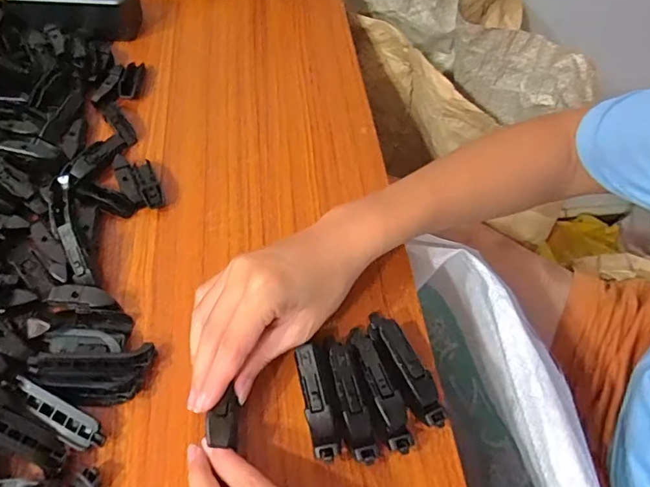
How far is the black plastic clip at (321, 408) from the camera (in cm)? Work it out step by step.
Opposite edges: (307, 342), (331, 461)
Physical size: about 7.5 cm
Apparent size = sqrt((331 - 307)^2 + (461 - 342)^2) = 121 px
Focal length: about 470 px
Depth = focal length * physical size / apparent size = 470 * 7.5 / 121 = 29.1 cm
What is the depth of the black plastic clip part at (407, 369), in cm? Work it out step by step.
Opposite edges: (377, 313), (440, 427)
Physical size: about 8.3 cm
Apparent size = sqrt((440 - 377)^2 + (427 - 313)^2) = 130 px
Depth = focal length * physical size / apparent size = 470 * 8.3 / 130 = 30.0 cm
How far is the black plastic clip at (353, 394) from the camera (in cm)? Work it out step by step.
Opposite edges: (339, 341), (366, 463)
Physical size: about 7.6 cm
Apparent size = sqrt((366 - 339)^2 + (463 - 341)^2) = 125 px
Depth = focal length * physical size / apparent size = 470 * 7.6 / 125 = 28.6 cm
